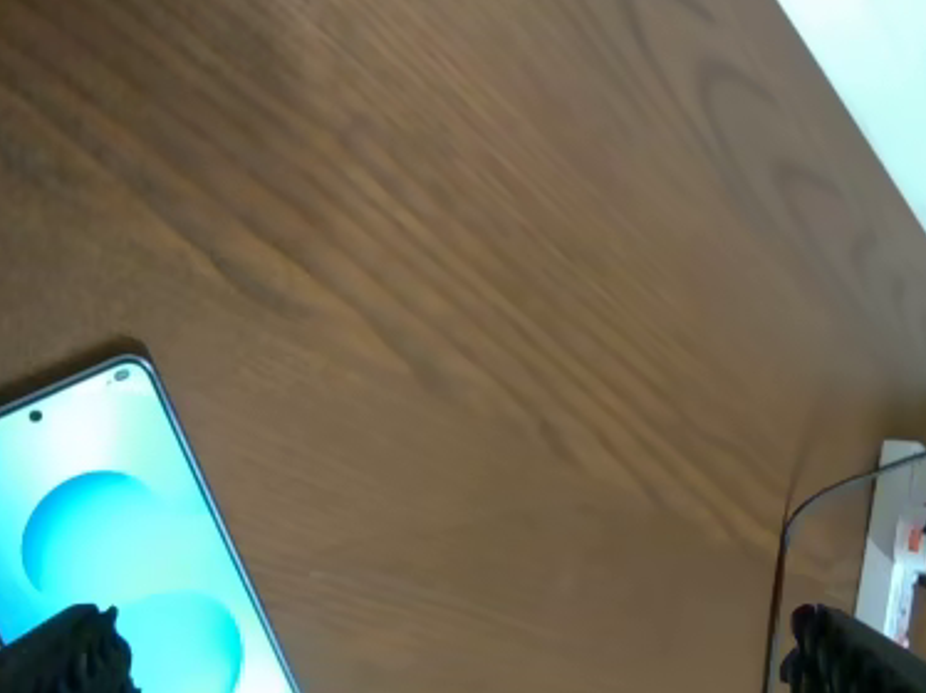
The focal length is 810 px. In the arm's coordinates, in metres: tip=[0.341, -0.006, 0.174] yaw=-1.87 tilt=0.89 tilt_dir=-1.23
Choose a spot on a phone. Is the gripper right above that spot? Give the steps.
Phone: at (58, 491)
Going straight down, the gripper lands at: (24, 498)
Error right in the image ≈ 0.009 m
Error up in the image ≈ 0.002 m
Image right, in the arm's axes = (cos(yaw), sin(yaw)) = (cos(-1.87), sin(-1.87)) = (-0.295, -0.956)
Image up, in the arm's axes = (-sin(yaw), cos(yaw)) = (0.956, -0.295)
Move = error right × image right + error up × image up = 0.009 × (-0.295, -0.956) + 0.002 × (0.956, -0.295) = (-0.001, -0.009) m
New position = tip + move = (0.341, -0.006) + (-0.001, -0.009) = (0.340, -0.015) m
Length of the move = √((-0.001)² + (-0.009)²) = 0.009 m
Lined up (within 0.02 m)? 0.009 < 0.02, so yes
